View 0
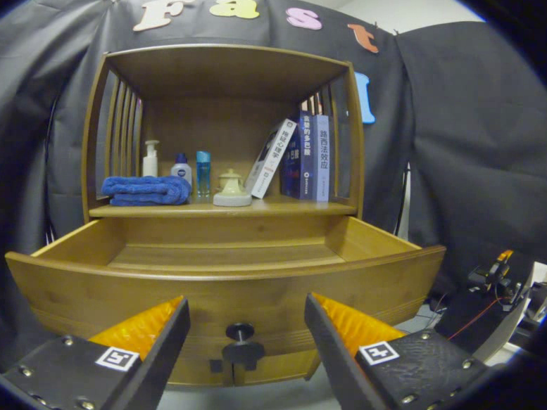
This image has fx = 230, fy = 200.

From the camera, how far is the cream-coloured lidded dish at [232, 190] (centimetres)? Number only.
44
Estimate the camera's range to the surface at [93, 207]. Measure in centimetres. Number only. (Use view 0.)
34
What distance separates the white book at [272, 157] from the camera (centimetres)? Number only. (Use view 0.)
58
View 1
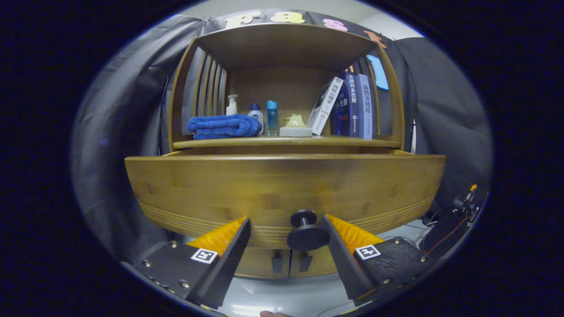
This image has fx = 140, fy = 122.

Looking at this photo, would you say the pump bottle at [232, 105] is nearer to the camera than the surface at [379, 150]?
no
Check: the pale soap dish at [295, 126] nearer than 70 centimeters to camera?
yes
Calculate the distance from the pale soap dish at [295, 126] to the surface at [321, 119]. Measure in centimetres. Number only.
18
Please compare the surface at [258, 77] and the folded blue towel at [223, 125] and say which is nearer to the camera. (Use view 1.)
folded blue towel at [223, 125]
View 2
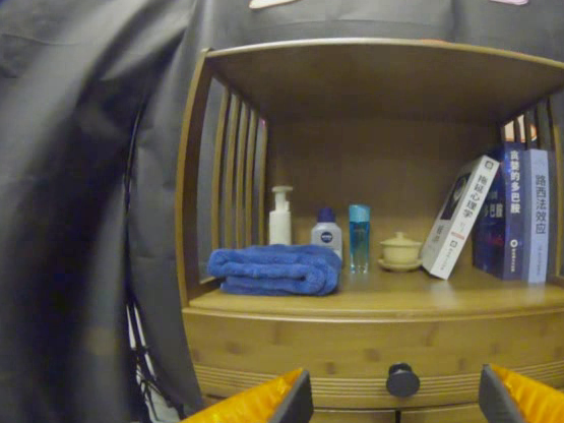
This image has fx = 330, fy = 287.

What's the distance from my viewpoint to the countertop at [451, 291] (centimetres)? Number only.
41
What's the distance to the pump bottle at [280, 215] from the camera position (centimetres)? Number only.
66
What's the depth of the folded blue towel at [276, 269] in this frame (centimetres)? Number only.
43
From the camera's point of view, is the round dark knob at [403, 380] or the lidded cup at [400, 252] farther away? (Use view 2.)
lidded cup
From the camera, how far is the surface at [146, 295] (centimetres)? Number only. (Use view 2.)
79
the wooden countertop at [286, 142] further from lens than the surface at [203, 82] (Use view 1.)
no
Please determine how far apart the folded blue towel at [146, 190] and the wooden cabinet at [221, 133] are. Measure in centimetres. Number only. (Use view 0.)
41
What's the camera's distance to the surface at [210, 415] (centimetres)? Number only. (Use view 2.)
10
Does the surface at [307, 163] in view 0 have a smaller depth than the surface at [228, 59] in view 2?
no
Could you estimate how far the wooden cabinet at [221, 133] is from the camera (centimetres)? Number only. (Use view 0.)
71
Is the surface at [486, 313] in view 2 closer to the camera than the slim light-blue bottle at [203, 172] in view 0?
yes
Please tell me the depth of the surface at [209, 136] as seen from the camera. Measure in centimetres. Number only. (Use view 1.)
30
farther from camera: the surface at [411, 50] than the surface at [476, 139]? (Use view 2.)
no
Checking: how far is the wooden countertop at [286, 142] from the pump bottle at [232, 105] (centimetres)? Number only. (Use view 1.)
38
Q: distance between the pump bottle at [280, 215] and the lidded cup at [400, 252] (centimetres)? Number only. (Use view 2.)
25
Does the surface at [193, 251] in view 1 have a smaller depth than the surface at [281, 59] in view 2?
yes
